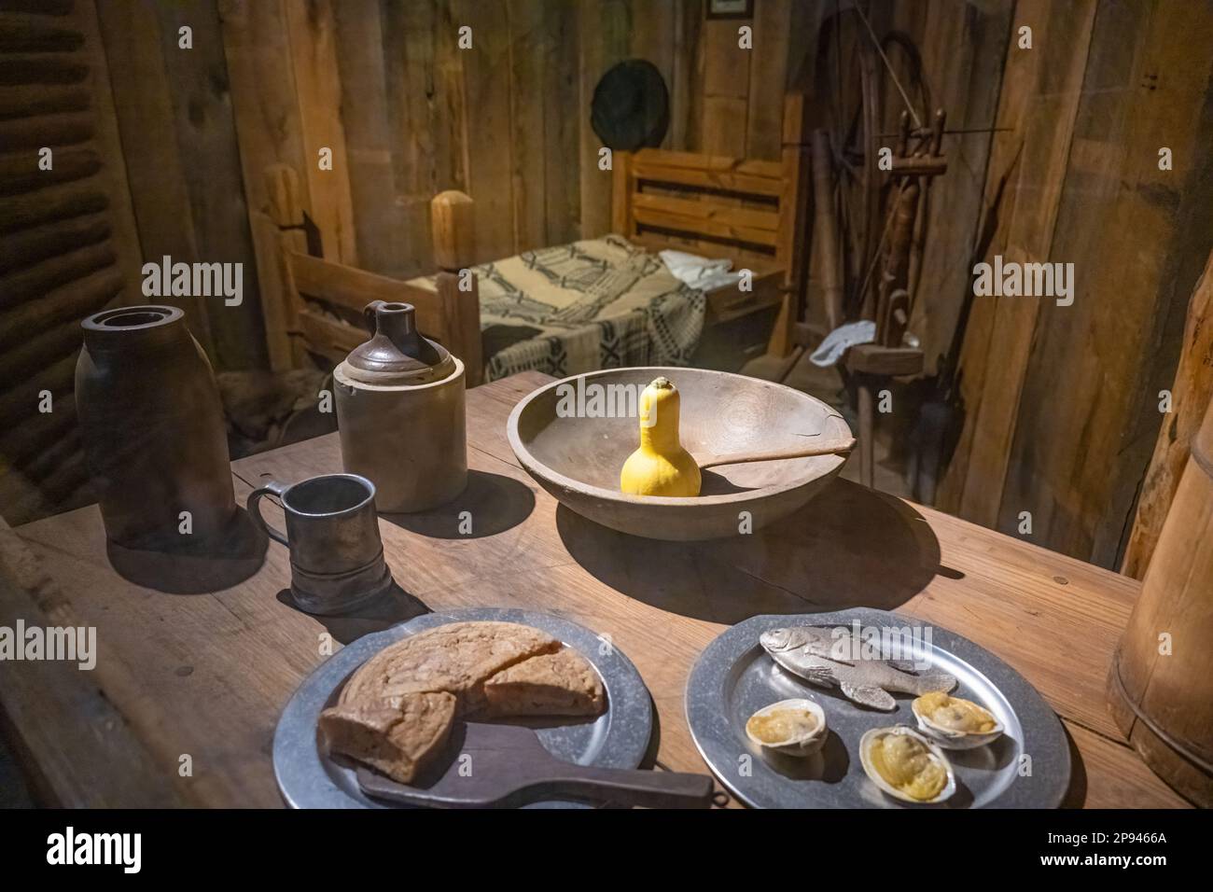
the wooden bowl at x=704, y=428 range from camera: 130 centimeters
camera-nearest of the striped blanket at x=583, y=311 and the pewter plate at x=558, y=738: the pewter plate
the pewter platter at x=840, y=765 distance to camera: 81 centimeters
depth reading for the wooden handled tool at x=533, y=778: 77 centimeters
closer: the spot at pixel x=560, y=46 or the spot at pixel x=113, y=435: the spot at pixel x=113, y=435
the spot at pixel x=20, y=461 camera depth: 187 centimeters
